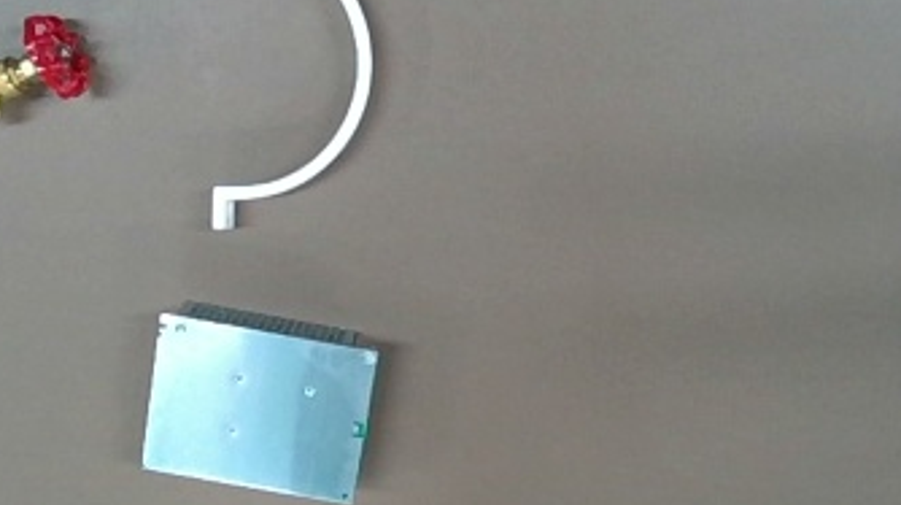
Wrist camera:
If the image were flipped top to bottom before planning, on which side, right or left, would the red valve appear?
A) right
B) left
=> B)
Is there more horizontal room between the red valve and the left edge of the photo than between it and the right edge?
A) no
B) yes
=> A)
